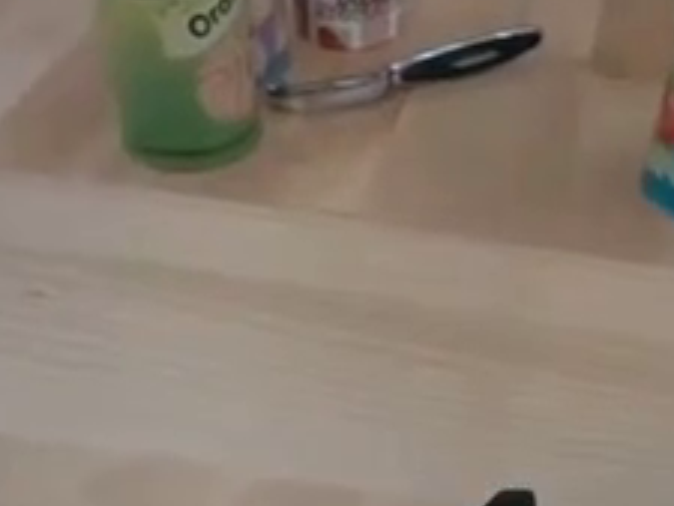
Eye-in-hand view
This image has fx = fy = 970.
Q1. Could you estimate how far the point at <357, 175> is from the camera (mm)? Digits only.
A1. 487

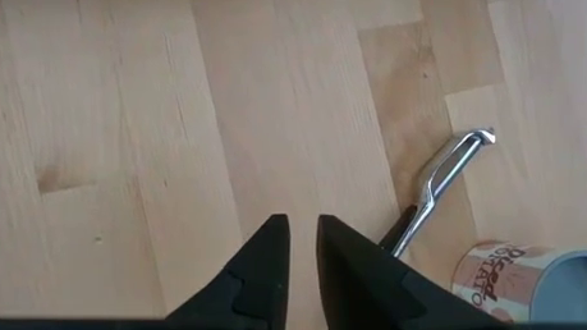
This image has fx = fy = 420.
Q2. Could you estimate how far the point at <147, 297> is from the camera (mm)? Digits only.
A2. 210

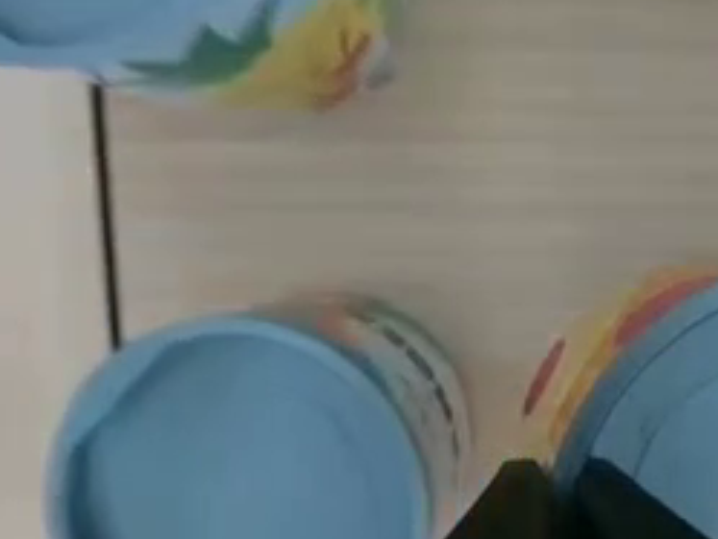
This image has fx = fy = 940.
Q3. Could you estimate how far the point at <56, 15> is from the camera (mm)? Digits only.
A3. 134

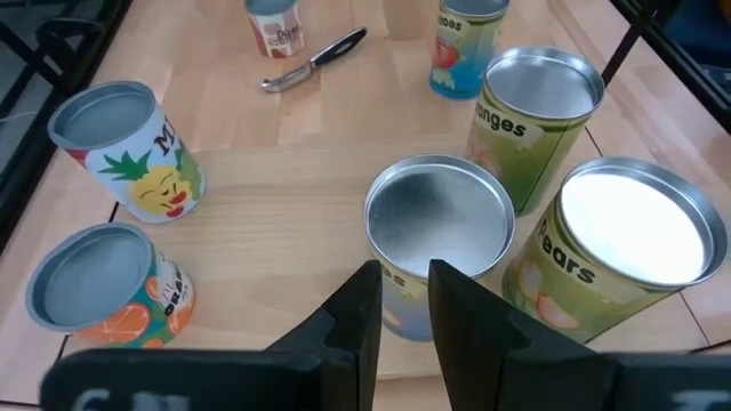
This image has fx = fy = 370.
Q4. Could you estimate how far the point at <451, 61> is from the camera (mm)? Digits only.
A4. 372

